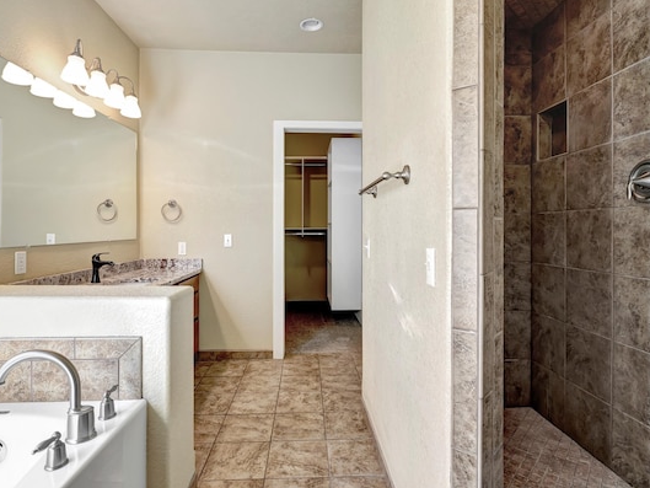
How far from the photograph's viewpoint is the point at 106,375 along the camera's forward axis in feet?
4.20

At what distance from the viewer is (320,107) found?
3.24 meters

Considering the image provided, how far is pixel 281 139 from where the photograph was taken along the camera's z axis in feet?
10.5

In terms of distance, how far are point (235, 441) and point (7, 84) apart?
2.21m

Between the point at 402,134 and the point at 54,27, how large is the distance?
221 centimetres

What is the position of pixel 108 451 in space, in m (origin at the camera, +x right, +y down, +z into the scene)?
(-0.65, 0.62, 1.07)

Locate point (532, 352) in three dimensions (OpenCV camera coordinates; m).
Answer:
(1.27, 0.66, 2.23)

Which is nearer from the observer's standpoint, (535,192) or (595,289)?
(595,289)

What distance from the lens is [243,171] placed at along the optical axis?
3.21 meters

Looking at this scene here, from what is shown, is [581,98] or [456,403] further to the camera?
[581,98]

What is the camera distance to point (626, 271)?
1637 millimetres

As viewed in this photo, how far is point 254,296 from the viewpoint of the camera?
3257 millimetres

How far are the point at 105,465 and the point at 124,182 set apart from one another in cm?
238

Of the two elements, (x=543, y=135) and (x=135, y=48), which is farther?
(x=135, y=48)

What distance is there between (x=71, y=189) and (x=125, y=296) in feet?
4.81

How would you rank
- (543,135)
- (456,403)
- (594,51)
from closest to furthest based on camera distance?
(456,403), (594,51), (543,135)

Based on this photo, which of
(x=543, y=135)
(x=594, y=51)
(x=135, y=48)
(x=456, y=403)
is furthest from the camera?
(x=135, y=48)

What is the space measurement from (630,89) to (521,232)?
91 centimetres

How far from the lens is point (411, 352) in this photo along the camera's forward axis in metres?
1.31

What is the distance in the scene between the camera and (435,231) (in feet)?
3.44

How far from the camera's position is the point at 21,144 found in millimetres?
1878

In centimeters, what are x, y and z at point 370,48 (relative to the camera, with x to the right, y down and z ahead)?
(26, -112, 205)

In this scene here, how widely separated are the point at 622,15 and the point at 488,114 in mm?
1340
